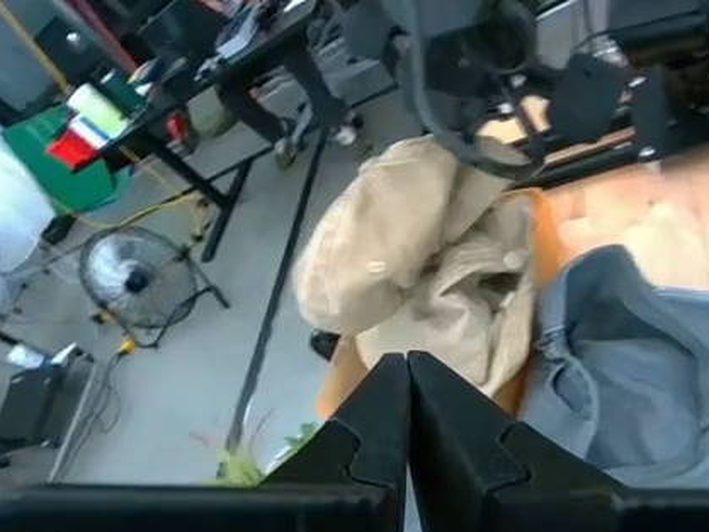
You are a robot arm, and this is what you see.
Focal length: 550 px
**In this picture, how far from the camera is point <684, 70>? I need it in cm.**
47.5 cm.

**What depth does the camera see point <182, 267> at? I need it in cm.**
268.5 cm.

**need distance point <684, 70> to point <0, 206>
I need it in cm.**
533.9 cm.

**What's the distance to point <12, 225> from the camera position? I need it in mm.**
4779 mm.

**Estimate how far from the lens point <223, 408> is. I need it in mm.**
2211 mm.

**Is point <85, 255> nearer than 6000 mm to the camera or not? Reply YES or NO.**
YES.

